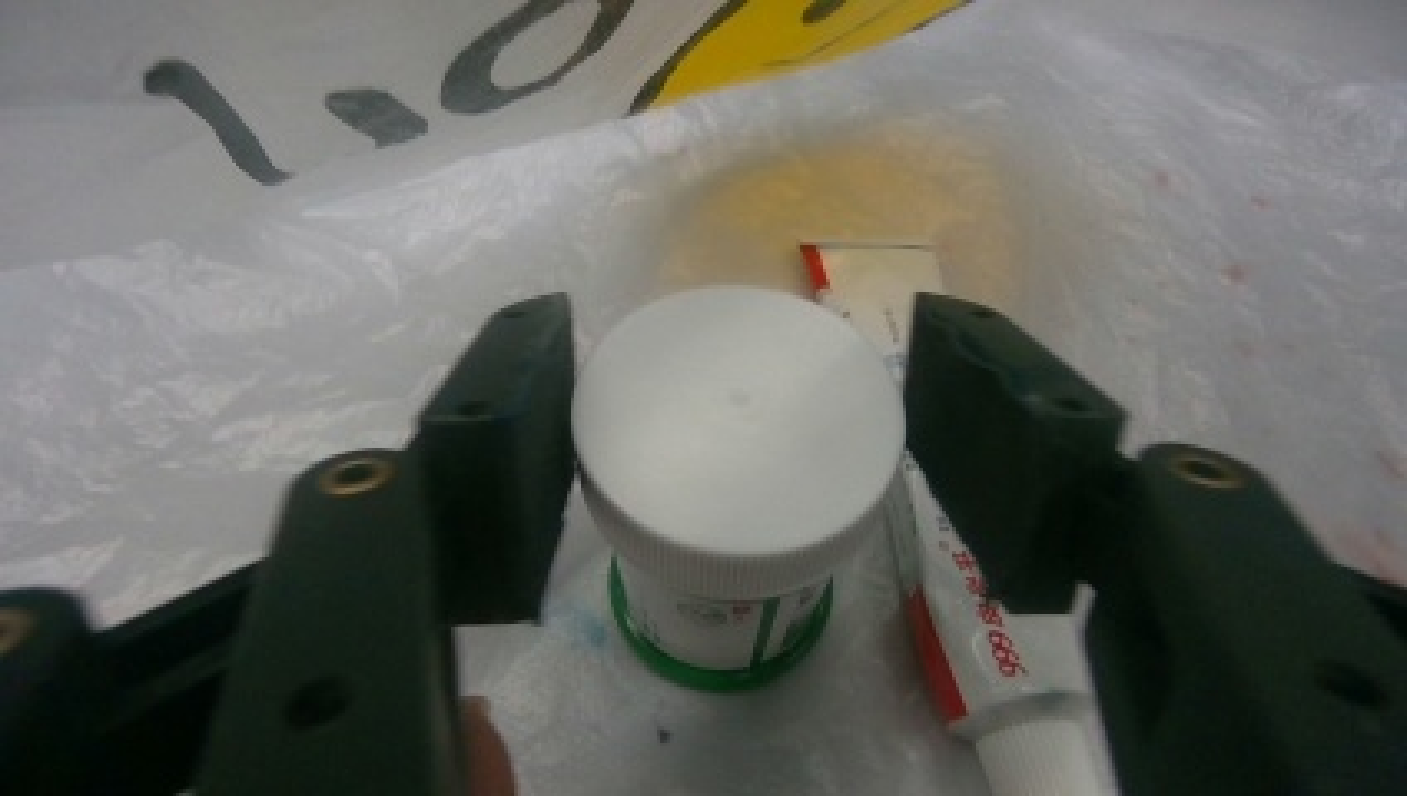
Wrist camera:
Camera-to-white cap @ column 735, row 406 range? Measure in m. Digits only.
0.078
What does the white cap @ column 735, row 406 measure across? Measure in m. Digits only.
0.034
